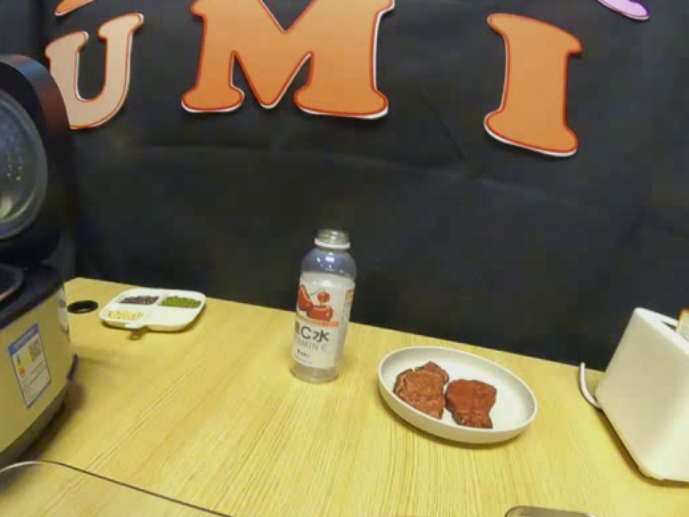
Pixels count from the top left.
Query: Which one is more in the foreground, the spot at (325, 310) or the spot at (41, 217)?
Result: The spot at (41, 217).
Query: distance the spot at (325, 310) and the spot at (12, 289)
Result: 30.7 cm.
Query: I'm checking: the spot at (12, 289) further than 40 cm from the camera? Reply YES or NO.
Result: NO.
Query: Based on this photo, what's the distance between the spot at (252, 32) and the spot at (3, 363)?
Result: 68.9 cm.
Query: Compare the depth of the spot at (252, 32) and the spot at (3, 363); which is closer to the camera?
Result: The spot at (3, 363).
Query: Quick one: depth of the spot at (474, 487)?
Result: 30.9 cm.
